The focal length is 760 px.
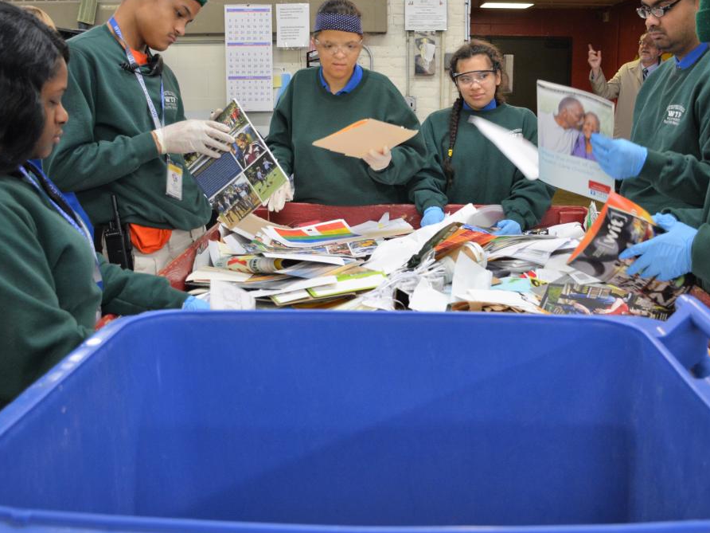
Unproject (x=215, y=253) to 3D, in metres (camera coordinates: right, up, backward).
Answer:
(-0.41, 0.04, -2.29)

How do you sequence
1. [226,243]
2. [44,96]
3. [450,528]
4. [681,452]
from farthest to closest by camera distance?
1. [226,243]
2. [44,96]
3. [681,452]
4. [450,528]

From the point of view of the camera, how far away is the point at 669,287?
70.3 inches

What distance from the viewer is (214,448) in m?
0.99

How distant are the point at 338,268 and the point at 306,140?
1192 millimetres

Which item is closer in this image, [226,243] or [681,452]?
[681,452]

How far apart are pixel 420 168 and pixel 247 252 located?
1.03 meters

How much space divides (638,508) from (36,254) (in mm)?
915

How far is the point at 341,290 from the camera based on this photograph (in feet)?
6.20

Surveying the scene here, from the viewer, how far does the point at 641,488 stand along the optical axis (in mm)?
863

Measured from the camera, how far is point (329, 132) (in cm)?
314

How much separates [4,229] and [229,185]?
3.94 ft

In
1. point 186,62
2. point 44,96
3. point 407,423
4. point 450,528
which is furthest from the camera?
point 186,62

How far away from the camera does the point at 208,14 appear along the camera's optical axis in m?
5.21

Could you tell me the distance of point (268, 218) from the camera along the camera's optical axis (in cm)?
289

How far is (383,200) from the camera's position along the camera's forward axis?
3.17 m

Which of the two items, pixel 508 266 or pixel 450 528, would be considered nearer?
pixel 450 528

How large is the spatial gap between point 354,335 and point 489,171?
227 cm

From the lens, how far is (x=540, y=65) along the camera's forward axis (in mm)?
11728

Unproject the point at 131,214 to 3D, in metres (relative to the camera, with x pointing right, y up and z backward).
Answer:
(-0.68, 0.16, -2.38)

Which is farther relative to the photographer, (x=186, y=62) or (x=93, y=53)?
(x=186, y=62)

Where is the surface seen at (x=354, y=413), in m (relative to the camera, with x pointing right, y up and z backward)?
(0.00, -0.19, -0.97)

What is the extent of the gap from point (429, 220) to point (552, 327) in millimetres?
1782
